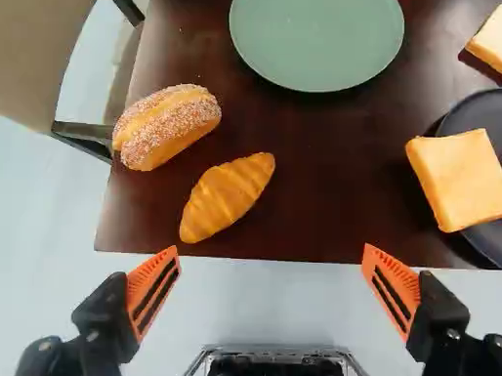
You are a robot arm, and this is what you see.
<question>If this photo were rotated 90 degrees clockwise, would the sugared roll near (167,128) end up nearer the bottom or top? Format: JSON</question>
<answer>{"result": "top"}</answer>
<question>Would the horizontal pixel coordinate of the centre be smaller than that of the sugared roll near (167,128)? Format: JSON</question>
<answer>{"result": "no"}</answer>
